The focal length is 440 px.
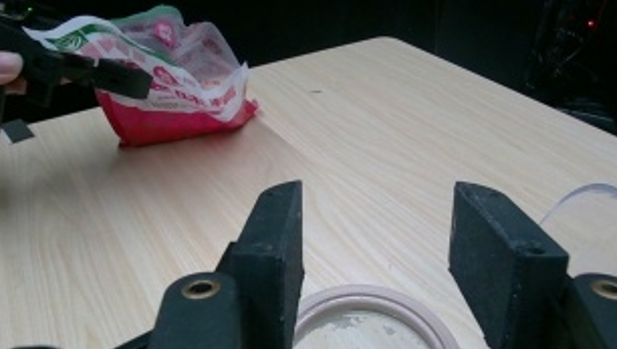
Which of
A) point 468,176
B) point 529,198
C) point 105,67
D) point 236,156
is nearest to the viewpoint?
point 105,67

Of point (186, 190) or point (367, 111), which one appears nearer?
point (186, 190)

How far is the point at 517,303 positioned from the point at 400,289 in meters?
0.244

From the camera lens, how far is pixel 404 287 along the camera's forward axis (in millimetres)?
305

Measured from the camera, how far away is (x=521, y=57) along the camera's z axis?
4.964 feet

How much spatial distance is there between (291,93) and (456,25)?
3.981ft

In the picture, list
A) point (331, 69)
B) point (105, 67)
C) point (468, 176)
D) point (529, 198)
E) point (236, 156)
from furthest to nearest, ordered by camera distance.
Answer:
point (331, 69), point (236, 156), point (468, 176), point (529, 198), point (105, 67)

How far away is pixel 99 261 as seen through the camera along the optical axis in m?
0.334

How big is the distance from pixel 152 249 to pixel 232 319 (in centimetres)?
30.3

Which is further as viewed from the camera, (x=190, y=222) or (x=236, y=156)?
(x=236, y=156)

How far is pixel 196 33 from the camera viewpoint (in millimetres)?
373

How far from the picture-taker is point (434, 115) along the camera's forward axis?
505 millimetres

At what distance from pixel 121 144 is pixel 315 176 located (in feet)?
0.674

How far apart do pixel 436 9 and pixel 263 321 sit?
5.392ft

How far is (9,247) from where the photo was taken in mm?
348

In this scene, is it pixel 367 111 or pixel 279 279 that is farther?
pixel 367 111

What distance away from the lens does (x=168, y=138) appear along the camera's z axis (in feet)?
1.494

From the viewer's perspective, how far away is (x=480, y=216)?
8.4 cm

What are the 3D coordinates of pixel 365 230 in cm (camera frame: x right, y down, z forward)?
(4.7, 4.6, 35.3)

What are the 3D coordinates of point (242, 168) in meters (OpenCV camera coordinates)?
(-0.062, -0.005, 0.427)

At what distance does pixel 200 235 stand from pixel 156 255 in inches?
1.41

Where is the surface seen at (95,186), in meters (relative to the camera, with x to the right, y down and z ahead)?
(-0.190, 0.011, 0.407)

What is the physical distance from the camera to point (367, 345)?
0.197 meters
